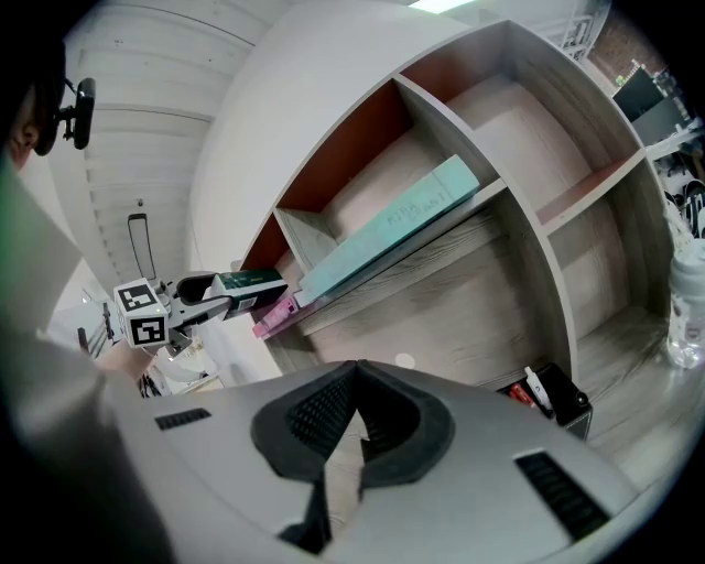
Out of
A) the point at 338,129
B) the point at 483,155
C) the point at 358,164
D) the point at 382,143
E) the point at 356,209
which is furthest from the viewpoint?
the point at 356,209

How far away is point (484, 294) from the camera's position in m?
0.260

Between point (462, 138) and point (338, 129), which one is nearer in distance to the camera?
point (462, 138)

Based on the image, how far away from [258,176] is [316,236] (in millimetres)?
440

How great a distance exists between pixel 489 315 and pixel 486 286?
0.057 metres

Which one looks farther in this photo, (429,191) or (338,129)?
(338,129)

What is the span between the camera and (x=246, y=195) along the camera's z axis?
1.907 feet

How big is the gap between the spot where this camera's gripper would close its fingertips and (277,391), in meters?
0.053

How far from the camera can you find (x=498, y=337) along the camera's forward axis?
10.11 inches

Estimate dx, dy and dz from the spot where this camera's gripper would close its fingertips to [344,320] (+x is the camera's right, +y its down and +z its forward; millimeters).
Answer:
(-25, 57, 328)

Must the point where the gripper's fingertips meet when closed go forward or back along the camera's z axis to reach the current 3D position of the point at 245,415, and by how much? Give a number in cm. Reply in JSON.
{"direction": "back", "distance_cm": 6.7}

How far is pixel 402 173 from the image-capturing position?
291 millimetres

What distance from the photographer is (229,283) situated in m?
0.289

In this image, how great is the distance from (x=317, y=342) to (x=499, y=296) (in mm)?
499

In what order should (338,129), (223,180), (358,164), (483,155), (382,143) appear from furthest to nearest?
(223,180) → (358,164) → (382,143) → (338,129) → (483,155)

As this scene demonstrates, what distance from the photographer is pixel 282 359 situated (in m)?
0.451

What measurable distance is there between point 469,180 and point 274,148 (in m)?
0.621

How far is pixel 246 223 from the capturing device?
61.3cm

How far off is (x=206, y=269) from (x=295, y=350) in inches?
48.45

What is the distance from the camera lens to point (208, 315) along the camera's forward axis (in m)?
0.228

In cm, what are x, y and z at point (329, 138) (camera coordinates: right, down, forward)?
(-4.1, -22.1, 21.4)

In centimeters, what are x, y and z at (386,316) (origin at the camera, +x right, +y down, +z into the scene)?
(6.8, 8.6, 37.1)

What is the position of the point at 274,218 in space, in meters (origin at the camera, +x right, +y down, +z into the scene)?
(-0.176, -0.131, 0.328)

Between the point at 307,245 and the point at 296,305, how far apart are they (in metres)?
0.124

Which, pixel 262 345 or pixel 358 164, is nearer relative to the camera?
pixel 358 164

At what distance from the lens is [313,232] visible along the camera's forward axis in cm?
34.9

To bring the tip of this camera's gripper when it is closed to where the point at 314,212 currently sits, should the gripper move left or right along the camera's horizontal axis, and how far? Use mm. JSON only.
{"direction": "left", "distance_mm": 96}
